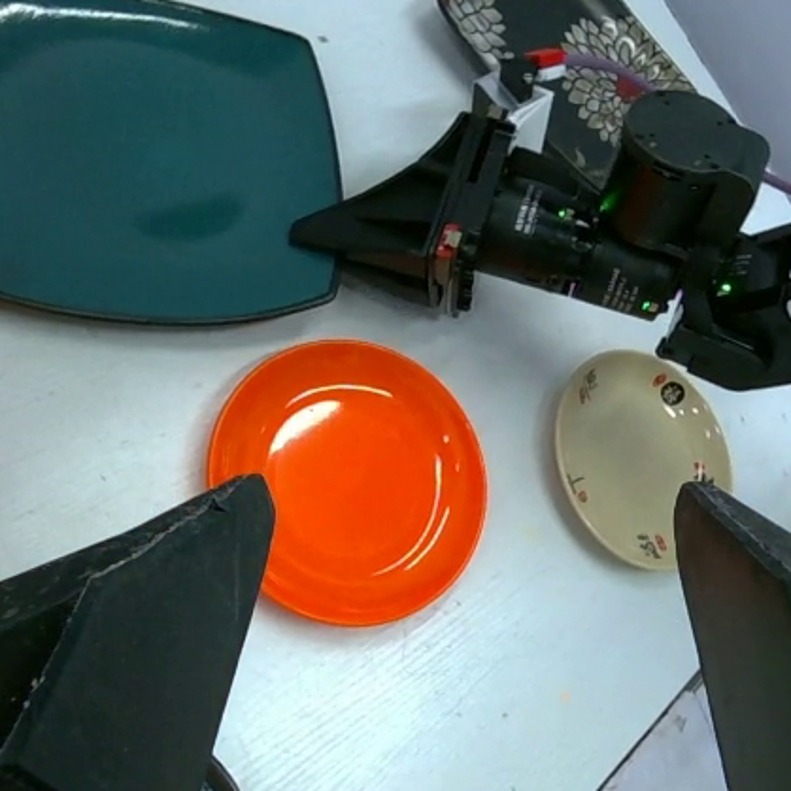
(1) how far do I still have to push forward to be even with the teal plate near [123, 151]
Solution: About 0.262 metres.
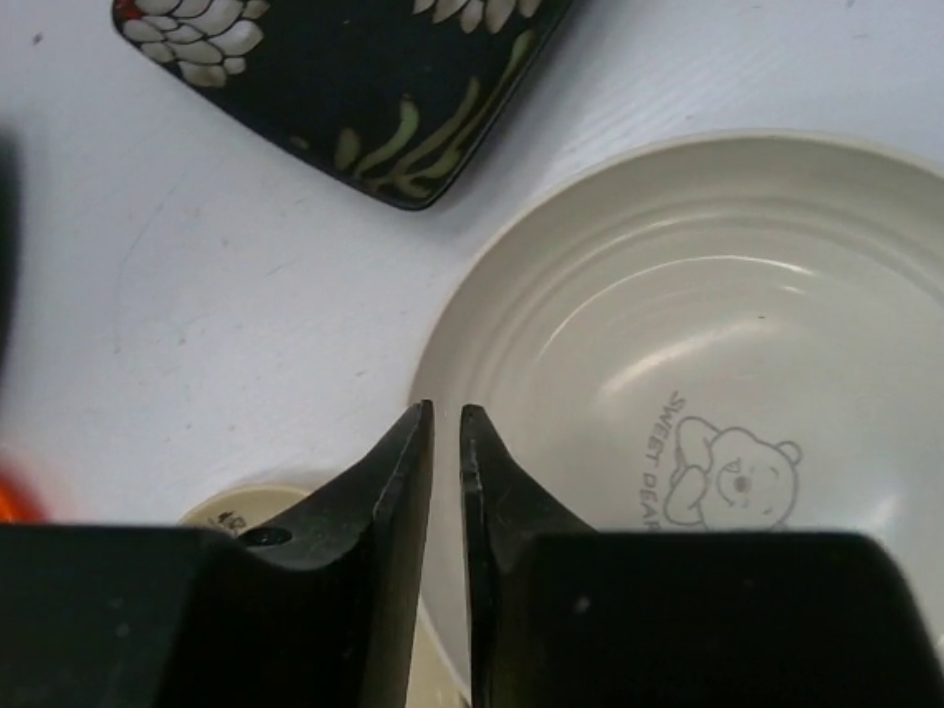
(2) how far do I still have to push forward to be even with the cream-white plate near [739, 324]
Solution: About 0.050 metres.
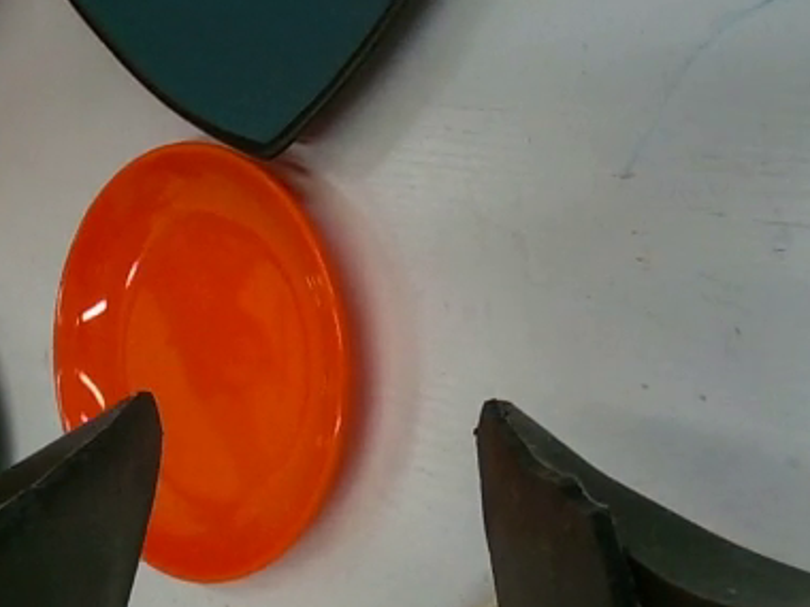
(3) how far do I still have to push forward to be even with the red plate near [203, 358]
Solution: About 0.098 metres.
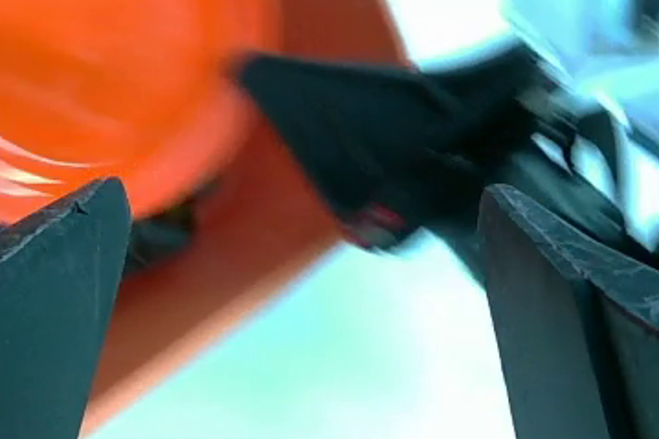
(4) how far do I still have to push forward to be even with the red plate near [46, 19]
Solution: About 0.122 metres.
